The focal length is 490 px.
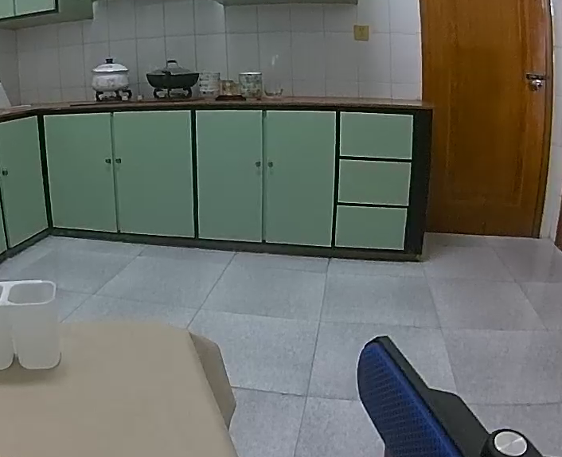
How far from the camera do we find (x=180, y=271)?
2.329 m

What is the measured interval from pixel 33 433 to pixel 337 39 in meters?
2.667

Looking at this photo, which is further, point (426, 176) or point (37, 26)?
point (37, 26)

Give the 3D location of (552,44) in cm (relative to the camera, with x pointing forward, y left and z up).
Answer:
(254.6, -175.6, 105.9)

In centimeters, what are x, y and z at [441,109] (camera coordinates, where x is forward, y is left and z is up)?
(277.4, -98.8, 68.2)

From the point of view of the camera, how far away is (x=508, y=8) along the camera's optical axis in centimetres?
252.5

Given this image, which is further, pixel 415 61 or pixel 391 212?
pixel 415 61

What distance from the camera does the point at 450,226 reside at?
9.772 feet

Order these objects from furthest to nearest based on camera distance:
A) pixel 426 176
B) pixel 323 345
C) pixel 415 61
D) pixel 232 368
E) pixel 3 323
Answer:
pixel 415 61, pixel 426 176, pixel 323 345, pixel 232 368, pixel 3 323

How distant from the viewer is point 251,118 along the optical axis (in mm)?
2385

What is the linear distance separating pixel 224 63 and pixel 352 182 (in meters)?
1.107

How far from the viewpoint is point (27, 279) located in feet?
6.995

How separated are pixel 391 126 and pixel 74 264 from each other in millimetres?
1729

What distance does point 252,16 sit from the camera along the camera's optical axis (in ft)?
8.974

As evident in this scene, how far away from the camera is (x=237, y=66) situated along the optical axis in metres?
2.833

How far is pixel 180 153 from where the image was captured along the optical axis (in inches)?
98.00

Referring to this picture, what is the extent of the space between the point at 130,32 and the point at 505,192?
8.482ft

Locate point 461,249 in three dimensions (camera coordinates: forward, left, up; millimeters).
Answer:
(2697, -1052, -128)

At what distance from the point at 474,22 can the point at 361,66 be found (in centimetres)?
76.7

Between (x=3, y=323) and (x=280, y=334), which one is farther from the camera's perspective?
(x=280, y=334)

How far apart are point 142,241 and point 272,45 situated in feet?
4.551

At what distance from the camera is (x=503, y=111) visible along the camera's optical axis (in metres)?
2.725

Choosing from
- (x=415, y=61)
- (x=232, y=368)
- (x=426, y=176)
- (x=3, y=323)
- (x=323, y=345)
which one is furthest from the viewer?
(x=415, y=61)
